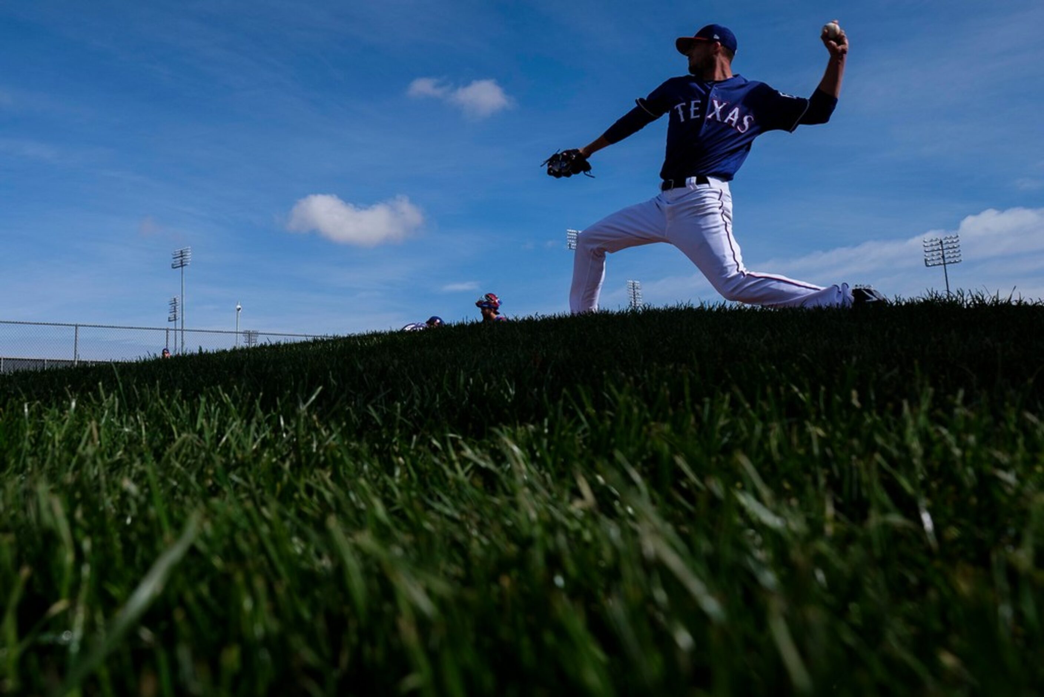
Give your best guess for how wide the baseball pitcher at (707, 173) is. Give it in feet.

Approx. 5.0 feet.

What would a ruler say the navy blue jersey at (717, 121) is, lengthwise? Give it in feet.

Approx. 3.6 feet.

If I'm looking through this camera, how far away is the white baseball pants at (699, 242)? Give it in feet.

Approx. 15.0 feet.

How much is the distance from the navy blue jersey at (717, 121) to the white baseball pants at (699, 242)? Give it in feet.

Approx. 1.9 feet.

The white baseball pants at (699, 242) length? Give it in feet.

Approx. 4.1 feet.

